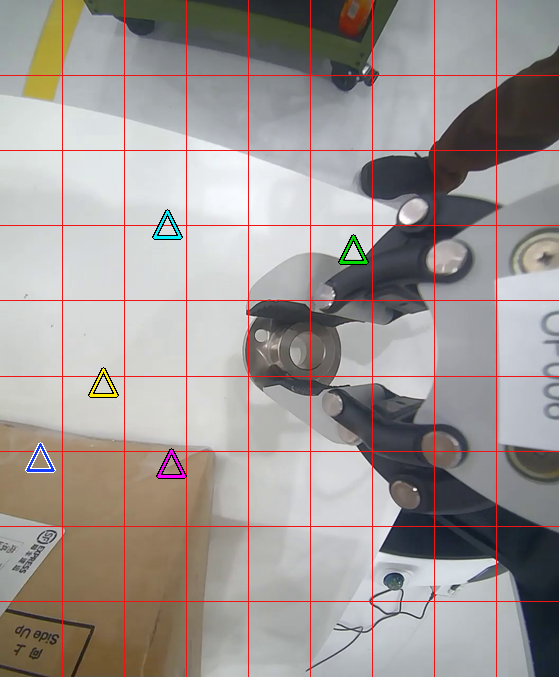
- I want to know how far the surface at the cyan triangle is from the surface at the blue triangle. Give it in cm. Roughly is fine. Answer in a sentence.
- My estimate is 15 centimetres.
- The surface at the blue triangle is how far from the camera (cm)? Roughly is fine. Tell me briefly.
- Around 14 centimetres.
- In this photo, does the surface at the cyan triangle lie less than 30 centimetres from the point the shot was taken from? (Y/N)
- Y
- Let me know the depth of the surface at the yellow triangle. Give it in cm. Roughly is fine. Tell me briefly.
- Looks like 16 centimetres.
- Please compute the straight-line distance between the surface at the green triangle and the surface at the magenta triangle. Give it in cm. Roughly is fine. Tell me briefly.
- About 17 centimetres, straight-line.
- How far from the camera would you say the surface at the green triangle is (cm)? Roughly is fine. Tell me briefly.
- 16 centimetres, roughly.
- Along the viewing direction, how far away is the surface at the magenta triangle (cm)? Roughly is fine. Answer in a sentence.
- I'd say 15 centimetres.
